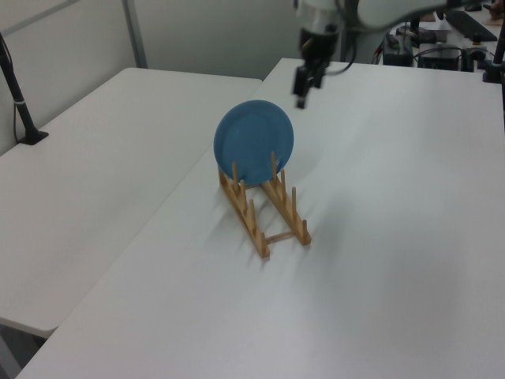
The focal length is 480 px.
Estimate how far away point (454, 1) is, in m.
0.751
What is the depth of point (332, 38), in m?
0.920
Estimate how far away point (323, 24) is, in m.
0.887
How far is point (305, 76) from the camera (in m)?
0.942
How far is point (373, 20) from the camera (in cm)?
77.2
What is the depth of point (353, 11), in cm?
78.1
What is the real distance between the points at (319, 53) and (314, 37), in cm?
3.2
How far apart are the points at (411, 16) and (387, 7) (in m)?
0.049
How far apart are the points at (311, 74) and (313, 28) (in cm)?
10.3
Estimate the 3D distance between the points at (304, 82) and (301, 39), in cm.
8.4
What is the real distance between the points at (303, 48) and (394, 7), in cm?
22.7
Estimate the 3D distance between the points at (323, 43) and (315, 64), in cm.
5.3
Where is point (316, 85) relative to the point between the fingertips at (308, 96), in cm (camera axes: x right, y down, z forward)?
2.1, -3.0, 2.5
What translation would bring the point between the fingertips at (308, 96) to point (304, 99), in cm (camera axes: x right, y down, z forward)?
-1.4, 1.5, -5.3
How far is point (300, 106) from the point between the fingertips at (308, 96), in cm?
5.8
